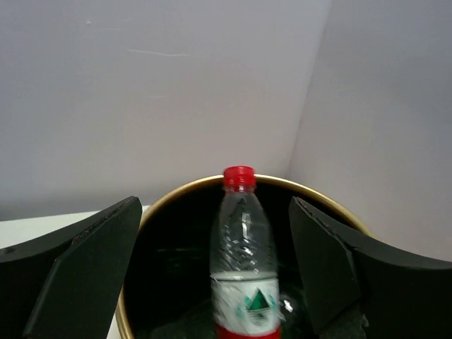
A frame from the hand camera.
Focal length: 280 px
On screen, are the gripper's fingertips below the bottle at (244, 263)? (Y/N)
N
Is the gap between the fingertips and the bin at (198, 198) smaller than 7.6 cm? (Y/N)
N
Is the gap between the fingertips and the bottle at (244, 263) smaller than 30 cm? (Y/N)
Y
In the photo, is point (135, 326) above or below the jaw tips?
below
